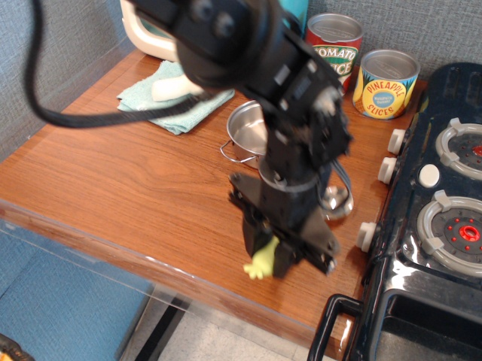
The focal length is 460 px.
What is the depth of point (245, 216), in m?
0.35
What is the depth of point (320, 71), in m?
0.23
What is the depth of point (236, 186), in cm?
35.1
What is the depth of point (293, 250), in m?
0.33
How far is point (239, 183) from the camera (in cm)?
35.2
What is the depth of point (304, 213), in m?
0.33
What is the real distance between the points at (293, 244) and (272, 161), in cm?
7.2
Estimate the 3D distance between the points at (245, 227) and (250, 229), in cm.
0.5
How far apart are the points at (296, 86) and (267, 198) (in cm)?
11.7
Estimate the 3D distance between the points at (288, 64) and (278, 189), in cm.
9.8
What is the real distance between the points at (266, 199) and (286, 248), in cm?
4.0
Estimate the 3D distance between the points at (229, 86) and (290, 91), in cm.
4.5
